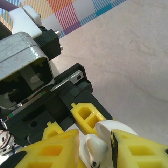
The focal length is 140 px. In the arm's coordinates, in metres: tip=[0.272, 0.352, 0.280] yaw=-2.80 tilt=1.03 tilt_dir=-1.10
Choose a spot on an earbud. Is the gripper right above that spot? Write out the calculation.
Earbud: at (97, 148)
Spot straight below the gripper: (96, 136)
Gap right in the image ≈ 0.000 m
Gap up in the image ≈ -0.008 m
Image right, in the arm's axes = (cos(yaw), sin(yaw)) = (cos(-2.80), sin(-2.80)) = (-0.942, -0.335)
Image up, in the arm's axes = (-sin(yaw), cos(yaw)) = (0.335, -0.942)
Move = gap right · image right + gap up · image up = 0.000 · (-0.942, -0.335) + (-0.008) · (0.335, -0.942) = (-0.003, 0.008) m
New position = tip + move = (0.272, 0.352) + (-0.003, 0.008) = (0.269, 0.360) m
Distance to move = √((-0.003)² + 0.008²) = 0.009 m
Lined up (within 0.02 m)? 0.009 < 0.02, so yes
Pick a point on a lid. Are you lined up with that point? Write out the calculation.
Lid: at (114, 127)
Spot straight below the gripper: (96, 136)
Gap right in the image ≈ 0.012 m
Gap up in the image ≈ 0.005 m
Image right, in the arm's axes = (cos(yaw), sin(yaw)) = (cos(-2.80), sin(-2.80)) = (-0.942, -0.335)
Image up, in the arm's axes = (-sin(yaw), cos(yaw)) = (0.335, -0.942)
Move = gap right · image right + gap up · image up = 0.012 · (-0.942, -0.335) + 0.005 · (0.335, -0.942) = (-0.010, -0.009) m
New position = tip + move = (0.272, 0.352) + (-0.010, -0.009) = (0.262, 0.343) m
Distance to move = √((-0.010)² + (-0.009)²) = 0.013 m
Lined up (within 0.02 m)? 0.013 < 0.02, so yes
